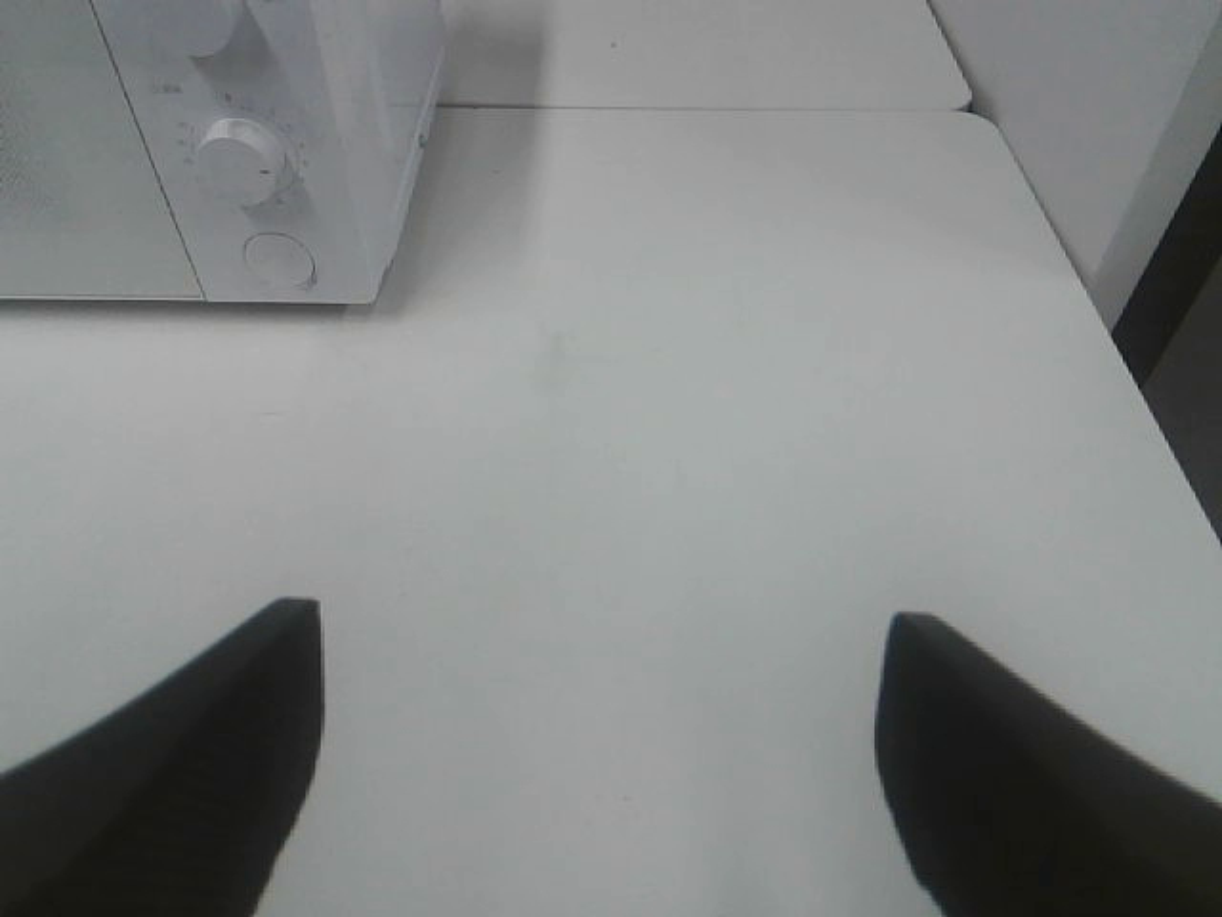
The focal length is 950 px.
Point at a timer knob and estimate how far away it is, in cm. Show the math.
Pixel: (243, 161)
Edge pixels: (213, 191), (271, 132)
Apparent size = √((271 - 213)² + (191 - 132)²) = 83 px
Real size ≈ 3.9 cm
Distance from the camera = focal length × real size / apparent size = 950 × 3.9 / 83 = 44.6 cm
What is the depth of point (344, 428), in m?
0.481
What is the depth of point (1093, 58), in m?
0.567
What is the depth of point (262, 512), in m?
0.445
